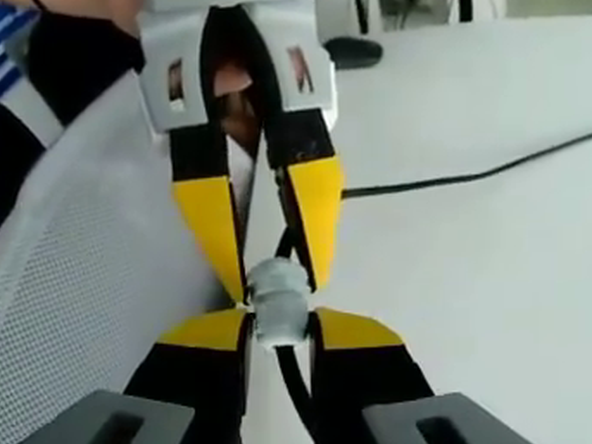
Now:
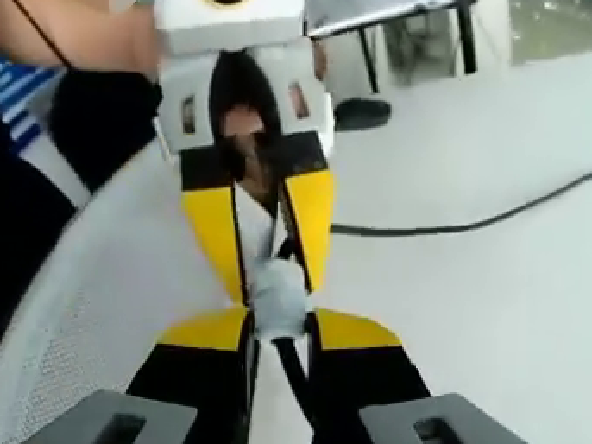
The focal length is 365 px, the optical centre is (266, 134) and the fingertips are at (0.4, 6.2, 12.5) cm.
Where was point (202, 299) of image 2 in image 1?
[176, 249]
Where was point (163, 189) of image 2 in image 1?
[135, 129]
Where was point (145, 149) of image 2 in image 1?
[116, 85]
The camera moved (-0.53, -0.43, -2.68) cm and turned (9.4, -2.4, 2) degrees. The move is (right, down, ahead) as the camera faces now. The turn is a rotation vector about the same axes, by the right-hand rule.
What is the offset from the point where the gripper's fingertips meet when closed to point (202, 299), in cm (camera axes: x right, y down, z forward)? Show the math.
Match in image 1: (176, 249)
Lens distortion: too large to triangulate
Depth ≈ 30.8 cm
Right of the camera ≈ -5.8 cm
Down from the camera ≈ 15.2 cm
Offset = (right, down, depth) - fingertips = (-5.8, 15.2, 30.8) - (0.4, 6.2, 12.5) = (-6.2, 9.0, 18.3) cm
Between the fingers? no
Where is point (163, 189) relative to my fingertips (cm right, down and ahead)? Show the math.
Match in image 1: (135, 129)
Lens distortion: too large to triangulate
Depth ≈ 34.0 cm
Right of the camera ≈ -9.9 cm
Down from the camera ≈ 5.3 cm
Offset = (right, down, depth) - fingertips = (-9.9, 5.3, 34.0) - (0.4, 6.2, 12.5) = (-10.3, -0.9, 21.5) cm
Between the fingers? no
